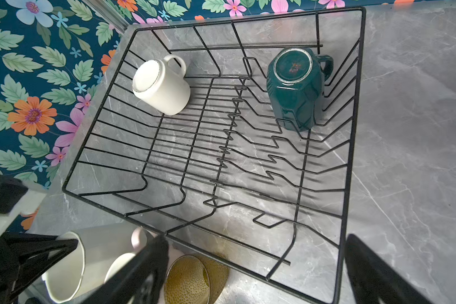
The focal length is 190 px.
* **Tool tip up/down in camera frame to the white mug at x=160, y=87:** up
* **the dish rack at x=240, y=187 lateral offset from jaws:** 2 centimetres to the left
* **shift to point the fingers at the dark green mug at x=298, y=77:** 5 centimetres to the right, 5 centimetres up
* **end effector to the dark green mug at x=298, y=77 axial:** 17 centimetres
* **depth to the white mug at x=160, y=87:** 35 centimetres
* **the white mug at x=160, y=87 left-right relation to gripper:** left
* **the dish rack distance to camera:** 33 centimetres
